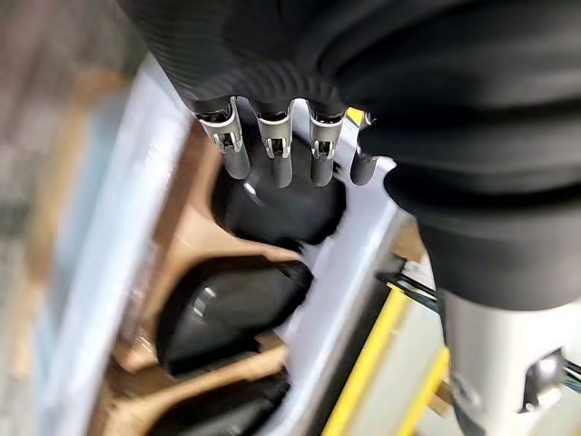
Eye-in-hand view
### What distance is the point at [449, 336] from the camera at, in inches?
2.9 inches, roughly.

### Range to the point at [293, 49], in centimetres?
About 6.5 centimetres from the camera.

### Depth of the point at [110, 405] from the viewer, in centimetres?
The point at [110, 405] sits about 33.3 centimetres away.

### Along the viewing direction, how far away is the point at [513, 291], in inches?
Looks like 2.2 inches.

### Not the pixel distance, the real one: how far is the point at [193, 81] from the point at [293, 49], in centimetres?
About 3.7 centimetres.

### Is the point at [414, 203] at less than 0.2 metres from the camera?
yes

